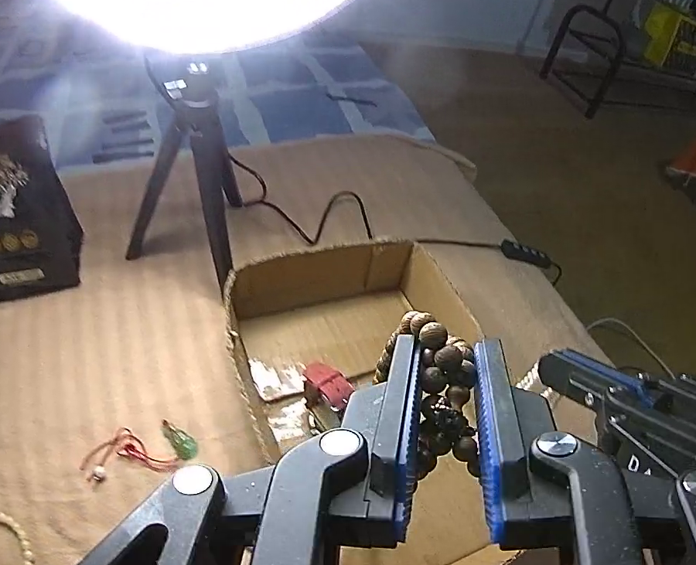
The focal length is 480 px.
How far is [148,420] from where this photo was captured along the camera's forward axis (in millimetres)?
329

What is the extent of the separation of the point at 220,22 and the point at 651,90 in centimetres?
258.5

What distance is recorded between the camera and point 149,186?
1.230 ft

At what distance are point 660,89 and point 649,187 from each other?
126.6 cm

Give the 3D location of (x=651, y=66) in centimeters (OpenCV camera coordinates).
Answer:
(127.3, -92.1, 157.9)

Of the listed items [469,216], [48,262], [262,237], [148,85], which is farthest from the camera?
[148,85]

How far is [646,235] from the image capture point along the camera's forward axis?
44.91 inches

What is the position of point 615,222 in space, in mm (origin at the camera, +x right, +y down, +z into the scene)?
(736, -158, 1161)

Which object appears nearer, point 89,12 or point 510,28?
point 89,12

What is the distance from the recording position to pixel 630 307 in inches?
37.40

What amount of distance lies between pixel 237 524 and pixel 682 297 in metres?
1.255

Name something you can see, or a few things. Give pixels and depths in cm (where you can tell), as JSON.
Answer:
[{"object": "cardboard box", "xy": [320, 284], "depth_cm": 40.4}, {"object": "bunched brown bead strand", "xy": [444, 385]}]

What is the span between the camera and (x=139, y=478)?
29.8 centimetres

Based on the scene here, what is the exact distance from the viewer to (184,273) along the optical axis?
42.4 centimetres

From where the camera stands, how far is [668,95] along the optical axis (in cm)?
203.8

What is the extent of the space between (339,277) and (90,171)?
12.93 inches

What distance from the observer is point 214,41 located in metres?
0.273
